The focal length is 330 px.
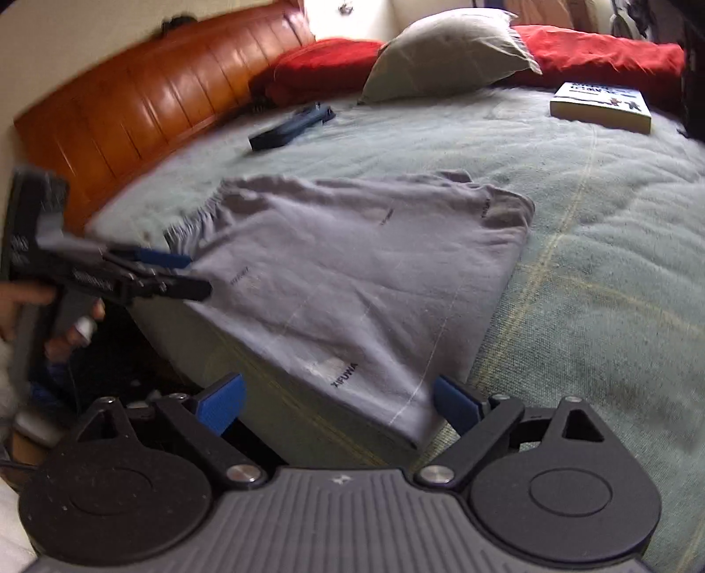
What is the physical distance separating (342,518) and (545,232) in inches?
8.87

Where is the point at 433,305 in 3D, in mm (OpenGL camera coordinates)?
(52, -1, -180)

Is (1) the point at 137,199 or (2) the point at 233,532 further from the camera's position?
(1) the point at 137,199

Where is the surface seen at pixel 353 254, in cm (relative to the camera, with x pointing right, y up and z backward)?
(0.8, 3.4, -23.1)

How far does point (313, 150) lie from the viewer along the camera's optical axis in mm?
479

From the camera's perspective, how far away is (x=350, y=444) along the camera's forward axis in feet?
0.498

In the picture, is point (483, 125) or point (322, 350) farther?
point (483, 125)

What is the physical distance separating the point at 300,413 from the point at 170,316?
0.176 metres

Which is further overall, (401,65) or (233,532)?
(401,65)

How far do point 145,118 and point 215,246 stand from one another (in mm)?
1102

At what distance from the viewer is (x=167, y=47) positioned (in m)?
0.884

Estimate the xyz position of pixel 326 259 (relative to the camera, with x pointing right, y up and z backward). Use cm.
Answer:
(-1.1, 3.2, -23.5)

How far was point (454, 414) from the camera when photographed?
4.35 inches

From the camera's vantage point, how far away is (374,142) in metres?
0.433

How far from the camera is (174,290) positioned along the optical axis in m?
0.210

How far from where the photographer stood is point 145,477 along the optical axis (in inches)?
1.91

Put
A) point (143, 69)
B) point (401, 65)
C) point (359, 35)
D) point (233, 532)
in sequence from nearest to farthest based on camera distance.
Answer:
point (233, 532) → point (401, 65) → point (143, 69) → point (359, 35)

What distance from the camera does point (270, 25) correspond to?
3.787 ft

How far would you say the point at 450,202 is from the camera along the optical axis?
233 mm

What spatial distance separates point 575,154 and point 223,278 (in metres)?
0.378

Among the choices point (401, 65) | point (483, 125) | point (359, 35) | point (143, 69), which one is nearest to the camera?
point (483, 125)

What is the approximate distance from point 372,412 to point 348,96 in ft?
3.096

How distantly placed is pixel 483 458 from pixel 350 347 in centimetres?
12.3
